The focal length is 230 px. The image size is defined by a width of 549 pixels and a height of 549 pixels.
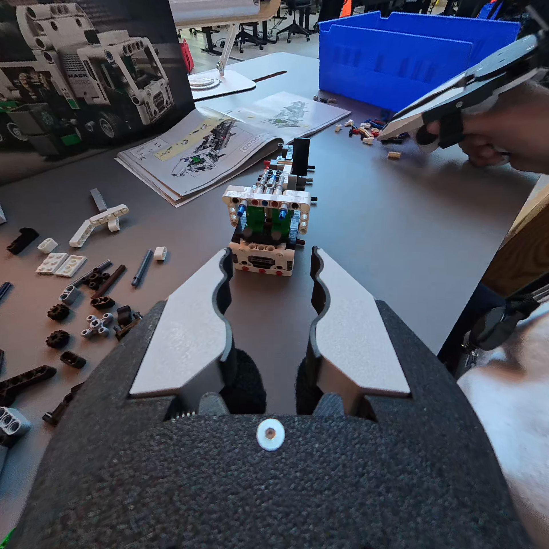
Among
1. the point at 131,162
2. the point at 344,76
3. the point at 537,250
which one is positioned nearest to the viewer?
the point at 131,162

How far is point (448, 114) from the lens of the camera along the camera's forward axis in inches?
10.70

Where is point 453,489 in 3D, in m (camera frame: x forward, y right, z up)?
(0.043, 0.034, -0.041)

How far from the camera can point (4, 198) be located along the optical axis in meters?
0.29

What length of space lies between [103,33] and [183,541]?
1.564 ft

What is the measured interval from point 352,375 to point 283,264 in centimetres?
14.3

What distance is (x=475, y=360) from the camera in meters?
0.19

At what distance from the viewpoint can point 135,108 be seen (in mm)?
357

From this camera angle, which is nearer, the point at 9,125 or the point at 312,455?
the point at 312,455

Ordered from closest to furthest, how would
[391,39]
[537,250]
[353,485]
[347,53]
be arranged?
[353,485], [391,39], [347,53], [537,250]

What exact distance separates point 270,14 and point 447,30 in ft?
1.15

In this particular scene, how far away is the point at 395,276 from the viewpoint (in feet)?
0.70

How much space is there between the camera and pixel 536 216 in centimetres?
65.0

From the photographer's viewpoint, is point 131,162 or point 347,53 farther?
point 347,53

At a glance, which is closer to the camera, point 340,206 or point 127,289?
point 127,289

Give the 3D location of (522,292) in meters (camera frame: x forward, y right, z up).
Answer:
(0.618, 0.667, -0.049)

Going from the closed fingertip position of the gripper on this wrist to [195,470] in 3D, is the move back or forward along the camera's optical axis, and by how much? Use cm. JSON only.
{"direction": "back", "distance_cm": 10.8}

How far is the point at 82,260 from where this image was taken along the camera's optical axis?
0.23m

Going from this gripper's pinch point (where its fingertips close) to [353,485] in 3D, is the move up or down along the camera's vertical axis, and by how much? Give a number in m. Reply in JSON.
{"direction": "down", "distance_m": 0.054}

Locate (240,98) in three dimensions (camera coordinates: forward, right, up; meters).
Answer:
(0.496, -0.072, 0.379)

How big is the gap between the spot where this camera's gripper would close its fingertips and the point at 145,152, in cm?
33.2

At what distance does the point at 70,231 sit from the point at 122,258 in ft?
0.28

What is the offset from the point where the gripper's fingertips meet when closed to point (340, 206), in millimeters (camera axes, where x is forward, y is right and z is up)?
(121, 79, 67)

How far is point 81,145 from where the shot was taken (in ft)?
1.12

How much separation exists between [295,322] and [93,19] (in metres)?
0.43

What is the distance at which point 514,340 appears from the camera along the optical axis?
19.9 centimetres

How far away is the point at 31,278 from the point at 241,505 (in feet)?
0.95
